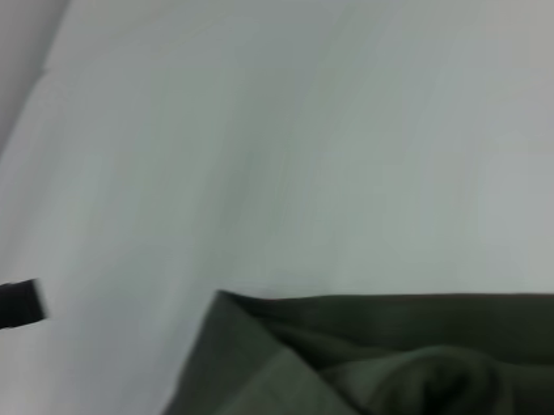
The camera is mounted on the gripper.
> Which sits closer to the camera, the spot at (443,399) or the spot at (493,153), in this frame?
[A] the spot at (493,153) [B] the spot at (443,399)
[B] the spot at (443,399)
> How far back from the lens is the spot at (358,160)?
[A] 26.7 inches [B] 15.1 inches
[B] 15.1 inches
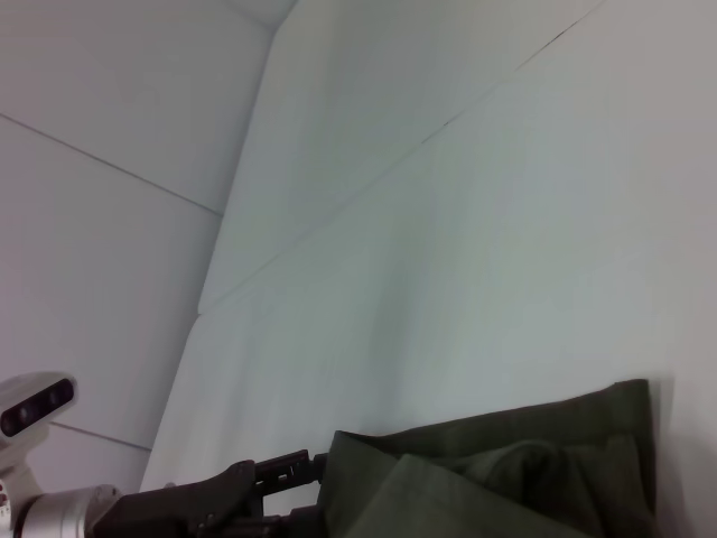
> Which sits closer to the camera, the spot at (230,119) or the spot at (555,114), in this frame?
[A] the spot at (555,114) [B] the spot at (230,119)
[A] the spot at (555,114)
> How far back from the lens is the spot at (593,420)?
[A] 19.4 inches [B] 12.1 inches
[B] 12.1 inches
